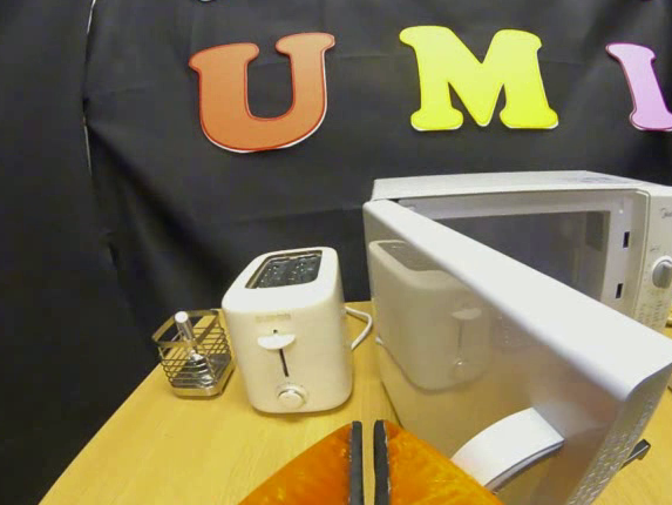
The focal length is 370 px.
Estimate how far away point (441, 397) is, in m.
0.218
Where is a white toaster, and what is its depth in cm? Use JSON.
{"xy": [283, 300], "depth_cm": 35.6}
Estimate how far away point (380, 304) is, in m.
0.354
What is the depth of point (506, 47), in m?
0.706
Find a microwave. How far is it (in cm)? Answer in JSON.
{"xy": [591, 227], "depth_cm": 45.5}
